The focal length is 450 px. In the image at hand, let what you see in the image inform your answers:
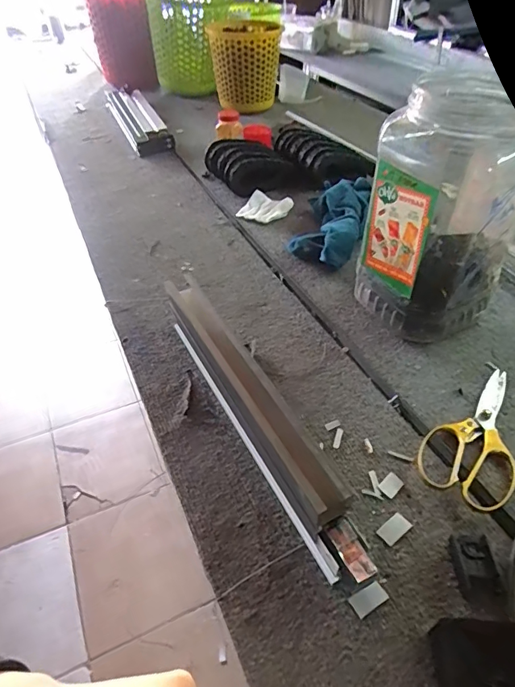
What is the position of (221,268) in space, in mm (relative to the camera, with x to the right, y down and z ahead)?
(-55, -116, 704)

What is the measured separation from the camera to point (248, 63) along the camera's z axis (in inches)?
44.13

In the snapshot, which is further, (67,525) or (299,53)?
(299,53)

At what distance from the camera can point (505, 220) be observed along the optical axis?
480mm

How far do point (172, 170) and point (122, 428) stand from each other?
105.4 centimetres

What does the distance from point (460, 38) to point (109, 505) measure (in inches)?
89.62

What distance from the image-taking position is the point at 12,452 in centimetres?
164.4

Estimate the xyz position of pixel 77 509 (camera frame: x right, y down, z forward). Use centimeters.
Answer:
(-58.9, 54.2, 148.5)

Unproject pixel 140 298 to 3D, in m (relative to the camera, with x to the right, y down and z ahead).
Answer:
(-0.169, -0.065, 0.656)

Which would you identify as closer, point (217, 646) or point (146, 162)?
point (146, 162)

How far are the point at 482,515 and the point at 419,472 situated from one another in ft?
0.21

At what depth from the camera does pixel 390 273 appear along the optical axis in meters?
0.56

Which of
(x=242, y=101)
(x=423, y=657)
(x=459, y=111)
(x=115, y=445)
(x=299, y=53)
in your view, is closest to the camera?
(x=423, y=657)

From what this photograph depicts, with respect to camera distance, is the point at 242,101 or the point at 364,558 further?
the point at 242,101

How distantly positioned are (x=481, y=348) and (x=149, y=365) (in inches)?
16.44

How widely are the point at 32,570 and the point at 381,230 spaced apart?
56.35 inches

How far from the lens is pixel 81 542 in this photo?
4.726ft

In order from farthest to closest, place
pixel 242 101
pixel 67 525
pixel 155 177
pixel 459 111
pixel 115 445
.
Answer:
pixel 115 445 → pixel 67 525 → pixel 242 101 → pixel 155 177 → pixel 459 111

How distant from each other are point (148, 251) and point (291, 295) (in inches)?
10.02

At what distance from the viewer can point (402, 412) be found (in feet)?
1.66

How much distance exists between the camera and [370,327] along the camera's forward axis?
60.0 cm

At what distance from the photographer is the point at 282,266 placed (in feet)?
2.31

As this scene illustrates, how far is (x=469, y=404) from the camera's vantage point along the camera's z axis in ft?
1.66
